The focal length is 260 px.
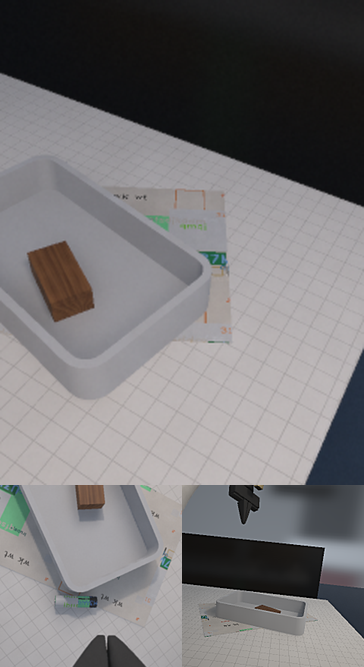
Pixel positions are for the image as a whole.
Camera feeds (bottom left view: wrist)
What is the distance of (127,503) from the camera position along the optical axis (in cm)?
44.1

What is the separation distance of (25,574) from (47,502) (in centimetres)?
11.8

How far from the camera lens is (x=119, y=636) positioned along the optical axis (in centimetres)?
43.5

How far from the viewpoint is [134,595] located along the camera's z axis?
0.440m

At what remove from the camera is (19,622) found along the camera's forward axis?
1.332 feet

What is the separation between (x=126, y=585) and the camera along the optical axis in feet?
1.438

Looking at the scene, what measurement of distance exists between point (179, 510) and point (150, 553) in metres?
0.104

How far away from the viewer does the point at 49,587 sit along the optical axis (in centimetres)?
41.6

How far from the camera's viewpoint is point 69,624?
16.54 inches

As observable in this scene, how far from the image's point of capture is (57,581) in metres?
0.418

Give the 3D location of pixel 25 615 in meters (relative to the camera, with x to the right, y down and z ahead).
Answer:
(-0.100, 0.061, 0.408)

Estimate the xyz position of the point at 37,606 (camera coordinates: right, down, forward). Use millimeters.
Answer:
(-84, 48, 412)

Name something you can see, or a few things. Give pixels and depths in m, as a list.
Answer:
- block (89,486): 0.401 m
- battery (75,601): 0.403 m
- tray (91,530): 0.427 m
